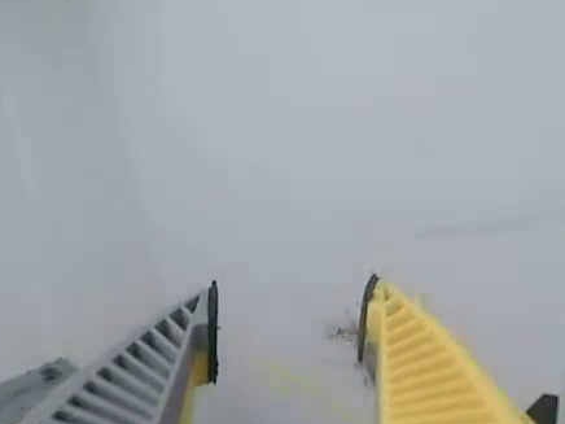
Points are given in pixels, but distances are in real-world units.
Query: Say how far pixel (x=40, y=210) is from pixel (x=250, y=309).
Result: Roughly 526 mm
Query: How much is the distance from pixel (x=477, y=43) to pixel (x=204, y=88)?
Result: Roughly 509 mm
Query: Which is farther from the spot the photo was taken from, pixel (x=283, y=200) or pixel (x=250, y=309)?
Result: Pixel (x=250, y=309)
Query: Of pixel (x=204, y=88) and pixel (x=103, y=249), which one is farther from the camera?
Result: Pixel (x=103, y=249)
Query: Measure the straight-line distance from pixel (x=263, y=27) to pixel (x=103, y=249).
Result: Roughly 698 mm
